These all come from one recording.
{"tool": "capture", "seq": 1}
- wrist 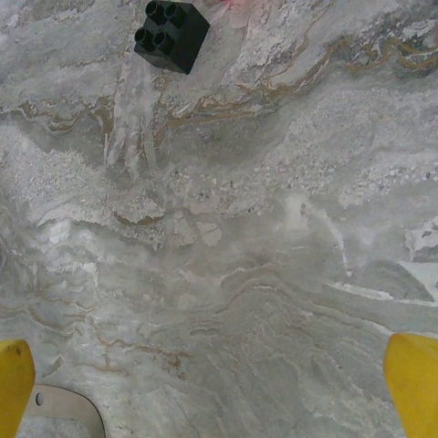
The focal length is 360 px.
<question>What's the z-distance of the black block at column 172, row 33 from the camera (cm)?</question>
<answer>approximately 19.7 centimeters</answer>
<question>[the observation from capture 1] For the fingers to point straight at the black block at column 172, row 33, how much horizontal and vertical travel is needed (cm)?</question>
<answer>1.9 centimeters to the left; 8.2 centimeters up</answer>
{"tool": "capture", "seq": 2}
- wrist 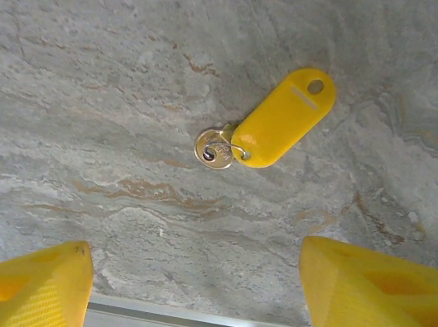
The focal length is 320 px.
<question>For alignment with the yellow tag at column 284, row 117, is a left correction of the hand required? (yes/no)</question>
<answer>no</answer>
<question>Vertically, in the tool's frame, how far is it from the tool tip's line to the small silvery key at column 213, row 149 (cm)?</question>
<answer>0.5 centimeters up</answer>
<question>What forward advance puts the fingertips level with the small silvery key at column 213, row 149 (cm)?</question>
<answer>approximately 5.5 centimeters</answer>
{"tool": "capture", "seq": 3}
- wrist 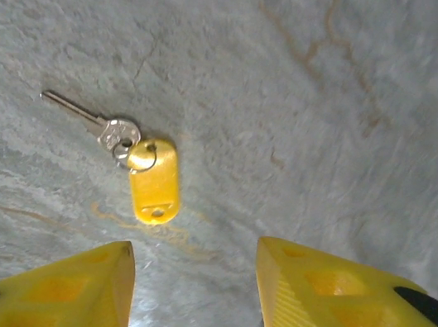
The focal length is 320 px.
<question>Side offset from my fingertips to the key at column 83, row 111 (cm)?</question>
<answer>4.4 centimeters to the left</answer>
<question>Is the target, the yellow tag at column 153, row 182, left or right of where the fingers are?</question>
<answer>left</answer>
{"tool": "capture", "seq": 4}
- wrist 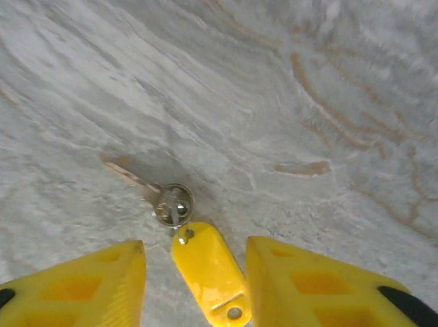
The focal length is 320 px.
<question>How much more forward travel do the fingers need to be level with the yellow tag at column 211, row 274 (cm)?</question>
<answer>approximately 2.6 centimeters</answer>
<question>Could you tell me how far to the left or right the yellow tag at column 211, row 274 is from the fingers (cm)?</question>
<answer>0.7 centimeters to the right</answer>
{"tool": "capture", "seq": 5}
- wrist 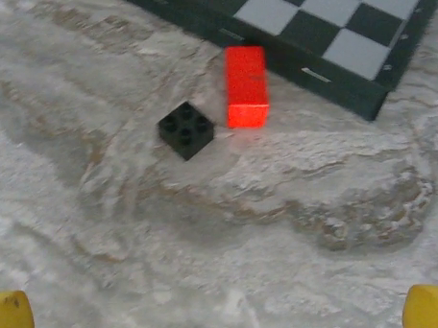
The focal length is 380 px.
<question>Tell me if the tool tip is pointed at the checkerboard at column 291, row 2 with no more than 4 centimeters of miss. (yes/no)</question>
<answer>no</answer>
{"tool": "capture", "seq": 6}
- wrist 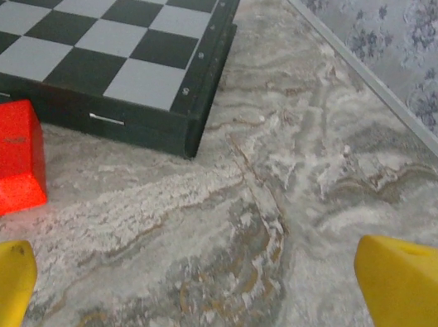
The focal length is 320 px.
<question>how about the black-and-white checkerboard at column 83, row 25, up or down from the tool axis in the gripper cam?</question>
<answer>up</answer>
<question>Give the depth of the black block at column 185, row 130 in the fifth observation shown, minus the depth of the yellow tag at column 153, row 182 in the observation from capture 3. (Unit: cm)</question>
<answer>13.0 centimeters</answer>
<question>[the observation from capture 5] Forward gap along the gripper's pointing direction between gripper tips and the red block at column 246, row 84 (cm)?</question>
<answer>approximately 21.4 centimeters</answer>
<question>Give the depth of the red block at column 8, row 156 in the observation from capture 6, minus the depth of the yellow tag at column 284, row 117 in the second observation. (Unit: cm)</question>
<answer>4.1 centimeters</answer>
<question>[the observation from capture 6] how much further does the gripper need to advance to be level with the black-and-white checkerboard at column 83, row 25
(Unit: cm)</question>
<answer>approximately 18.2 centimeters</answer>
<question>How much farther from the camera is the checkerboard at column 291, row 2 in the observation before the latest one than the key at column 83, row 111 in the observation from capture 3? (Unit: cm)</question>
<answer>18.7 centimeters</answer>
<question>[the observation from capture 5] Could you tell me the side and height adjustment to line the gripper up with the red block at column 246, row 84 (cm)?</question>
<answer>2.4 centimeters to the right; 0.6 centimeters up</answer>
